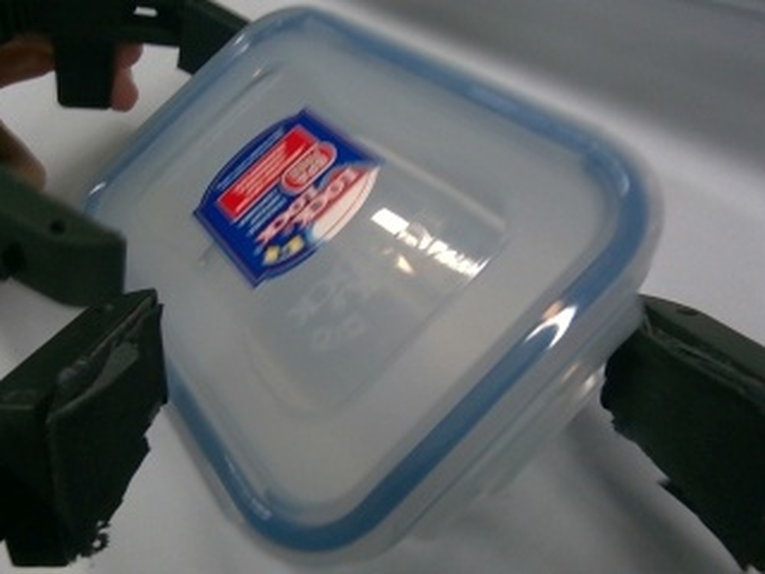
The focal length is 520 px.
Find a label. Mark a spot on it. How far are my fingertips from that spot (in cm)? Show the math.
Where the fingertips would meet: at (379, 317), depth ≈ 11.2 cm
Label: at (288, 192), depth ≈ 11.0 cm
Ahead = object depth - fingertip depth = 11.0 - 11.2 = -0.2 cm
Right of the fingertips ≈ -2.0 cm
Down from the fingertips ≈ -2.6 cm
Straight-line distance = √(ahead² + right² + down²) = √((-0.2)² + (-2.0)² + (-2.6)²) = 3.3 cm
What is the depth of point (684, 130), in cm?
14.0
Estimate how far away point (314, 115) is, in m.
0.117
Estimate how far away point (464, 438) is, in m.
0.079
